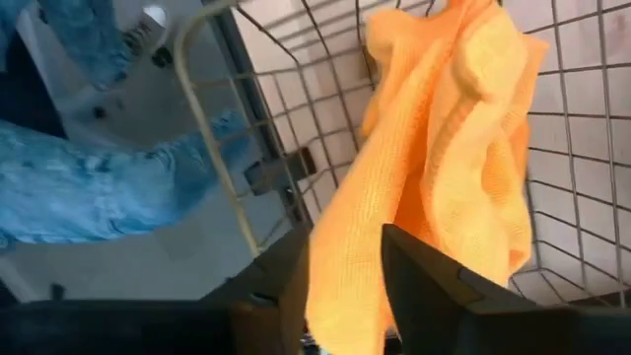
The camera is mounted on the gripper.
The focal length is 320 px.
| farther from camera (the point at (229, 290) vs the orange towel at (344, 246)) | the orange towel at (344, 246) |
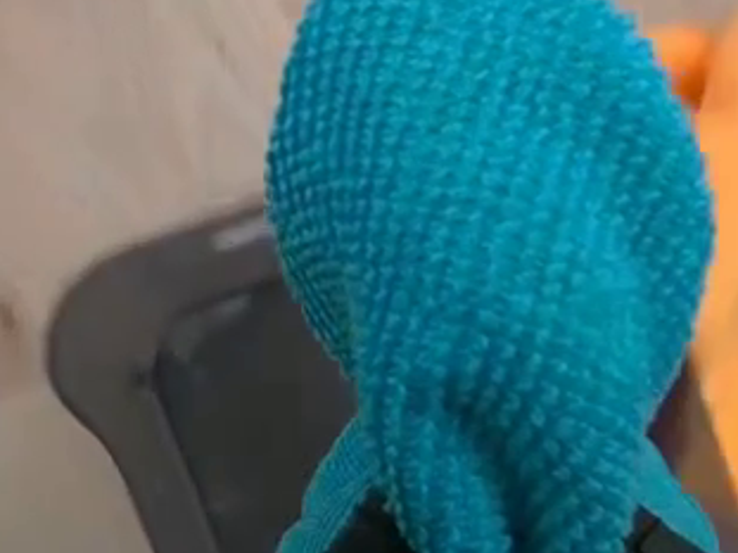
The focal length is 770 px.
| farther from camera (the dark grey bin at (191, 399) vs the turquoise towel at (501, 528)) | the dark grey bin |
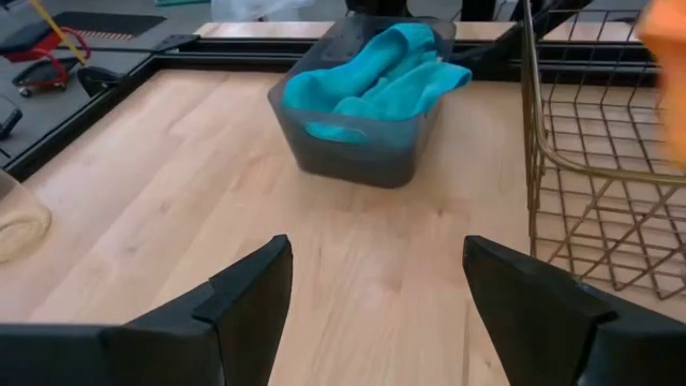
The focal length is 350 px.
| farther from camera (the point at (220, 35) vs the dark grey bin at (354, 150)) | the point at (220, 35) |
